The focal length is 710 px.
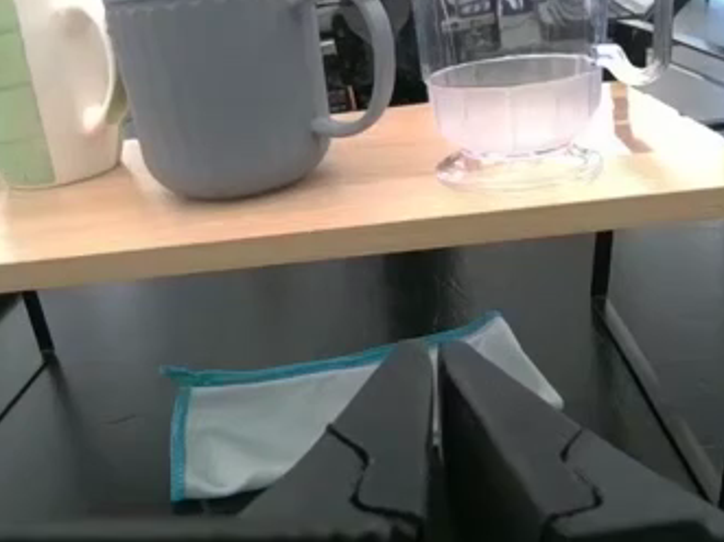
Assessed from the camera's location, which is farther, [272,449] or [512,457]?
[272,449]

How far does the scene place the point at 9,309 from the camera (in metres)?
0.595

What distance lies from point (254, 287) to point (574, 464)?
0.507m

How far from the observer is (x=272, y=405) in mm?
396

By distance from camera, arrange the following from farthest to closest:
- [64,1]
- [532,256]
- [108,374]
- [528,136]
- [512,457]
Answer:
[532,256] → [108,374] → [64,1] → [528,136] → [512,457]

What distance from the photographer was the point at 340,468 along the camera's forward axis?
0.067 m

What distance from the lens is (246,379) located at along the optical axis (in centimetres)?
42.6

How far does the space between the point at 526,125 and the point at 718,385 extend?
203 mm

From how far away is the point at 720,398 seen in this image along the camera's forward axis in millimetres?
359

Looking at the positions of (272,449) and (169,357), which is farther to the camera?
(169,357)

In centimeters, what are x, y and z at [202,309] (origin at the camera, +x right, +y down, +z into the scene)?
(-12.2, 2.9, 54.3)

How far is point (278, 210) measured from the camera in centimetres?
27.5

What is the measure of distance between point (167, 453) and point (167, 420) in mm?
32

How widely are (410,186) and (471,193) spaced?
0.091 feet

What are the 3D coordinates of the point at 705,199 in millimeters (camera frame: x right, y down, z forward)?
(119, -25, 243)

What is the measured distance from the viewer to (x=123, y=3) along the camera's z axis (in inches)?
10.48

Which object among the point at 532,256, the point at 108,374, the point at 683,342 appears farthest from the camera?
the point at 532,256

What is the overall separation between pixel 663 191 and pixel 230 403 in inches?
10.18

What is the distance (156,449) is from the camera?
38.9 centimetres

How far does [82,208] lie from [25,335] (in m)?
0.282

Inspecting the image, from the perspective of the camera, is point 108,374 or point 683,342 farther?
point 108,374

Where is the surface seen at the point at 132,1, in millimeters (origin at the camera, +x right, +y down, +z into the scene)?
(-87, -102, 265)

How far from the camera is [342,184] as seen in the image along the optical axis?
29.6 centimetres
